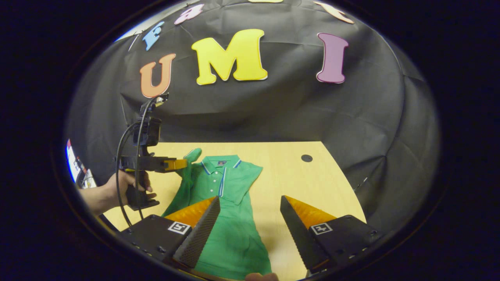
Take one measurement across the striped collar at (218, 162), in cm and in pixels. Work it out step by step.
Physical span ≈ 16.0 cm
Edge pixels: (202, 166), (239, 158)
Apparent span = √((239 − 202)² + (166 − 158)²) = 38 px
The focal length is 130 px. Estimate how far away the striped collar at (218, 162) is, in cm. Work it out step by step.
Distance from the camera = focal length × physical span ÷ apparent span = 130 × 16.0 ÷ 38 = 54.7 cm
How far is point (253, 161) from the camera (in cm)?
52.4
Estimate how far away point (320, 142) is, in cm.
63.2
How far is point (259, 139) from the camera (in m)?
0.684
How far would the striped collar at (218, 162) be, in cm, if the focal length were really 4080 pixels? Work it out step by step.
Distance from the camera = focal length × physical span ÷ apparent span = 4080 × 16.0 ÷ 38 = 1717.9 cm
